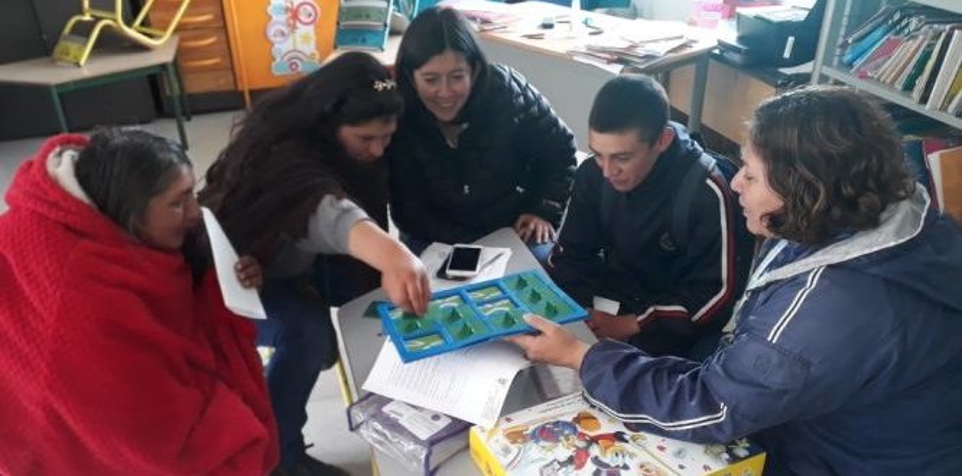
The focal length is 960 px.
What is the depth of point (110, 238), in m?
1.698
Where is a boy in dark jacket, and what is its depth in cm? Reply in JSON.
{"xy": [643, 228], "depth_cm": 234.4}
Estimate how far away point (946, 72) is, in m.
2.601
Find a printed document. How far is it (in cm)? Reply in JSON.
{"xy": [451, 380], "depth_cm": 175.3}
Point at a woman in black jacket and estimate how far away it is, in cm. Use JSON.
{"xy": [474, 143], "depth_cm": 262.6}
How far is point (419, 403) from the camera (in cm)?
172.8
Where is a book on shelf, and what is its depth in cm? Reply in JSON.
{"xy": [933, 65], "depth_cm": 264.5}
